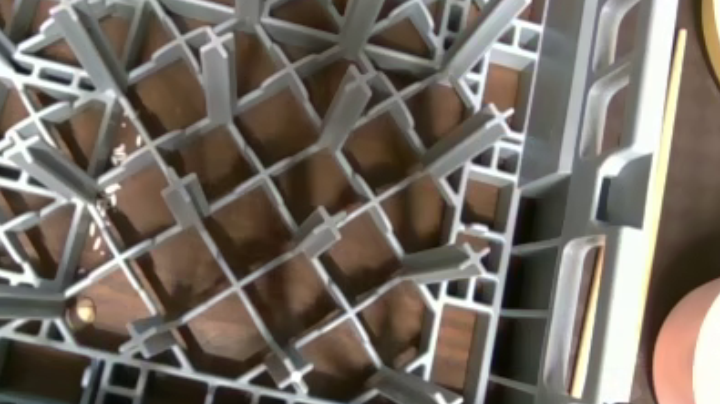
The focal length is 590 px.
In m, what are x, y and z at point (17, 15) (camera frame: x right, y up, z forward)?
(-0.167, 0.091, 0.277)

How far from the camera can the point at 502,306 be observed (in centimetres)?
29.8

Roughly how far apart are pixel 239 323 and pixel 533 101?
0.606 ft

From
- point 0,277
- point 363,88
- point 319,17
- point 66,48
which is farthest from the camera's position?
point 319,17

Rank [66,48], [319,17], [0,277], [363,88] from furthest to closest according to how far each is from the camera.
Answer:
[319,17]
[66,48]
[0,277]
[363,88]

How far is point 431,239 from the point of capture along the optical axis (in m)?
0.304

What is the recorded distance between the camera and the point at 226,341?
27.6 cm

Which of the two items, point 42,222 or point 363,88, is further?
point 42,222

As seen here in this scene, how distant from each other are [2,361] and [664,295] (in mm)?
330

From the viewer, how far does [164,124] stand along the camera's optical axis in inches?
11.37

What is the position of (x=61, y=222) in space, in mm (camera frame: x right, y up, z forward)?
(-142, -10, 269)

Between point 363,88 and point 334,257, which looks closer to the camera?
point 363,88

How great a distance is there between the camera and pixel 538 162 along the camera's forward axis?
289 mm

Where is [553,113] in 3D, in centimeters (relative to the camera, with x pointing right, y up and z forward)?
(9.0, 4.1, 28.9)

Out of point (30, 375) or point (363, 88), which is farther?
point (30, 375)

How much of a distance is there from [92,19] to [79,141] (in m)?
0.083

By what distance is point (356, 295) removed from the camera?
0.292 meters

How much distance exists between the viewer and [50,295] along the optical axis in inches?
9.65

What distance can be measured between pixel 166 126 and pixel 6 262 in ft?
0.323

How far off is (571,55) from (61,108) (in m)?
0.240

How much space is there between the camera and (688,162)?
0.340 meters

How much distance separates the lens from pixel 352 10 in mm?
269

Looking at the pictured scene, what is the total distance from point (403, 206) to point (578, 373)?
114 millimetres
